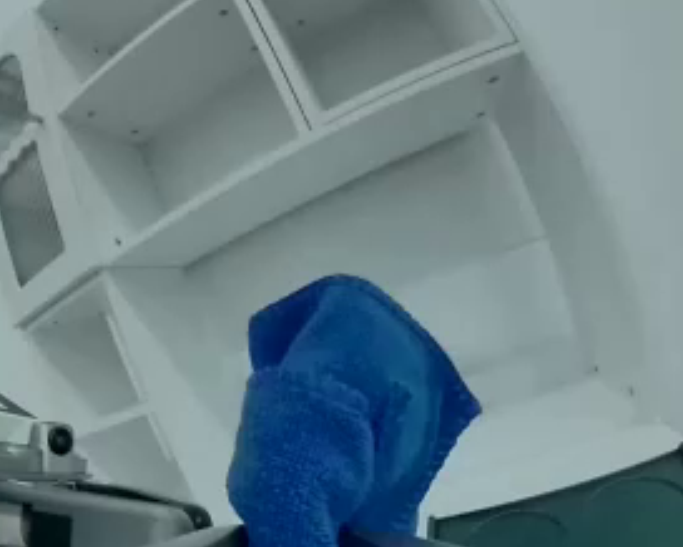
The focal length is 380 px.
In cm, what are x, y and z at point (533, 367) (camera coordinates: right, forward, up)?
(35.3, 64.4, -16.1)

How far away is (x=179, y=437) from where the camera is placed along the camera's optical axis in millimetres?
585

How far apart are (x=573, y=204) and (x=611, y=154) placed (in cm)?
9.0

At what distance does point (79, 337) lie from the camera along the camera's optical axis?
2.433ft

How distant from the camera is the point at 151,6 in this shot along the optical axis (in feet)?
2.471

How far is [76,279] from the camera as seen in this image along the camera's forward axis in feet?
1.911

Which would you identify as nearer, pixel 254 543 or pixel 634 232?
pixel 254 543

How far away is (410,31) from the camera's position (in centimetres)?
70.3

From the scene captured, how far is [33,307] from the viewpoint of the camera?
1.998 ft

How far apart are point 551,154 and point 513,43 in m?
0.154

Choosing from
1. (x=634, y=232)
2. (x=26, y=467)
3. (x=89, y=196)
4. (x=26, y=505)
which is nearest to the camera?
(x=26, y=505)

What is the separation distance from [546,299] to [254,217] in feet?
1.844

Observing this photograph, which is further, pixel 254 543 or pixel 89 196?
pixel 89 196

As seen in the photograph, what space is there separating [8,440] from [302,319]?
0.610ft

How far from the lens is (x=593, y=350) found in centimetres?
57.8

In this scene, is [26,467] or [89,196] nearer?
[26,467]

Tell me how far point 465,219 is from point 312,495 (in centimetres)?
68.8

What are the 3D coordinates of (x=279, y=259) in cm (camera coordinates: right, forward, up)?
(-12.8, 79.1, 3.1)

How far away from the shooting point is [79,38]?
2.363ft

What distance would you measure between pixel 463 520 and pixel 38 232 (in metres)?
0.823

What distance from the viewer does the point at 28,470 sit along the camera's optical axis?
144mm

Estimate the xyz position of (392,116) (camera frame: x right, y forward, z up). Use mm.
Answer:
(71, 513, 214)

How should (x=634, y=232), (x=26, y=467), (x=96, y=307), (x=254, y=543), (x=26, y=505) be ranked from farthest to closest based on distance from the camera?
(x=96, y=307)
(x=634, y=232)
(x=26, y=467)
(x=26, y=505)
(x=254, y=543)
